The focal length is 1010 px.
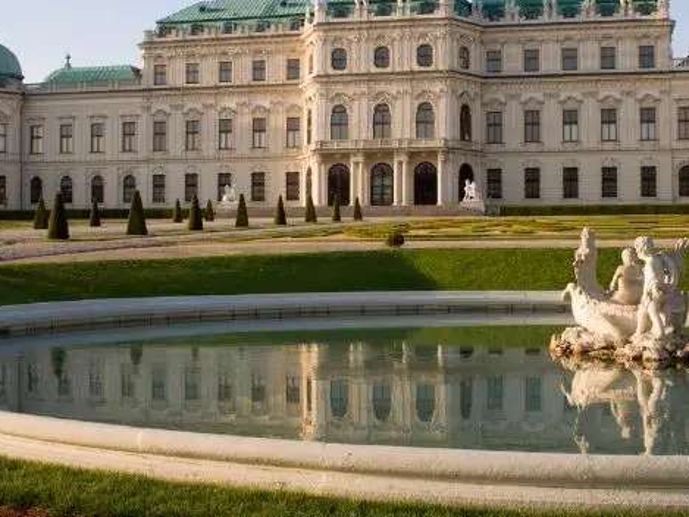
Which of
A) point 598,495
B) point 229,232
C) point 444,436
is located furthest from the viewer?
point 229,232

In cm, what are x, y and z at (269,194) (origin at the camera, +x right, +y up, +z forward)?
(-520, 447, 7071)

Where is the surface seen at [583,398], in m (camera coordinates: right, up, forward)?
(2.97, -1.74, 12.46)

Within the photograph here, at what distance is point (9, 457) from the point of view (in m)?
9.27

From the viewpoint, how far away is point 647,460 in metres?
7.61

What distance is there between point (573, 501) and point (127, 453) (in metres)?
3.78

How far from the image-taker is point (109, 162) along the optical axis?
2907 inches

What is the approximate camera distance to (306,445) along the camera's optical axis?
826 cm

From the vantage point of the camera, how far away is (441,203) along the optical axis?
62.8 meters

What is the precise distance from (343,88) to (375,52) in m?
3.14

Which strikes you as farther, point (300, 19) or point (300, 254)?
point (300, 19)

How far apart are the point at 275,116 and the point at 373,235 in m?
37.2

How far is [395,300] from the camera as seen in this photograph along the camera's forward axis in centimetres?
2195

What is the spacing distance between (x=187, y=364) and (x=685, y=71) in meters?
55.2

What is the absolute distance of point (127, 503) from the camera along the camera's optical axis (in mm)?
7925

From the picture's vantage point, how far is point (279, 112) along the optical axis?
7048 centimetres

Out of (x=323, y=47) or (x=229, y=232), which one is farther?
(x=323, y=47)

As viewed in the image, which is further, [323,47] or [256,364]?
[323,47]

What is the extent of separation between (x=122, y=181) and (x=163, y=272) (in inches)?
1961

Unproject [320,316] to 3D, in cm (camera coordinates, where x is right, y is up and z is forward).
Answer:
(-49, -121, 2131)

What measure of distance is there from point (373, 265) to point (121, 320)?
29.6 ft

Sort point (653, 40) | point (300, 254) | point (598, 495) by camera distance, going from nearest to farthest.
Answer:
1. point (598, 495)
2. point (300, 254)
3. point (653, 40)

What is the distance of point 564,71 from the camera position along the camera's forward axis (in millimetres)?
65071
